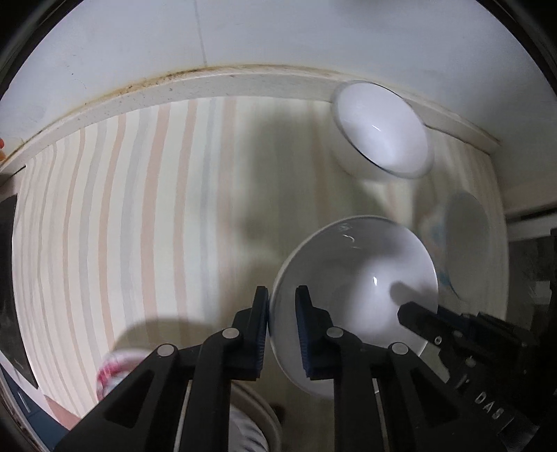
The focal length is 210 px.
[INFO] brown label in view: no
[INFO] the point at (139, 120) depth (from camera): 0.201m
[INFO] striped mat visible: yes
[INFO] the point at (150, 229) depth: 0.192m
